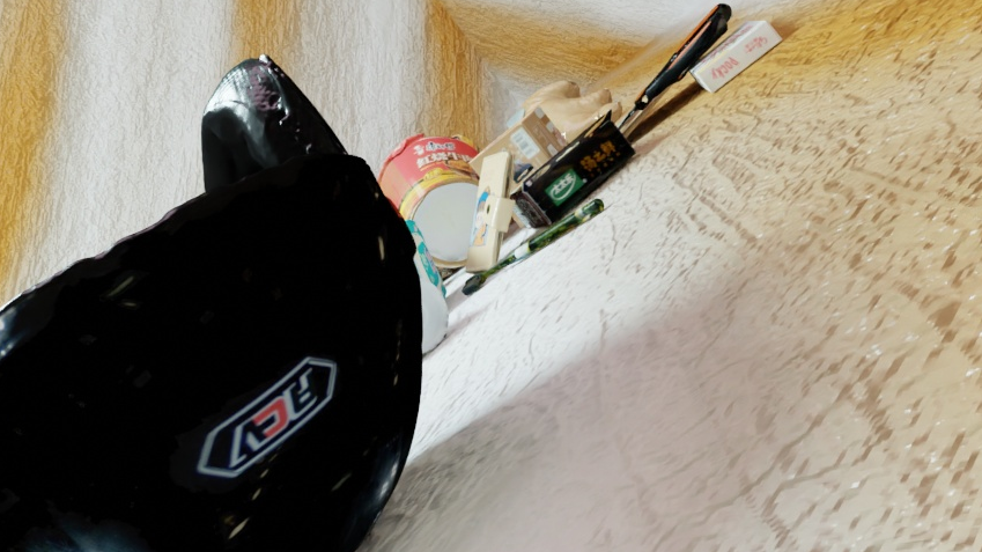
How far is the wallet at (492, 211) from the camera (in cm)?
100.7
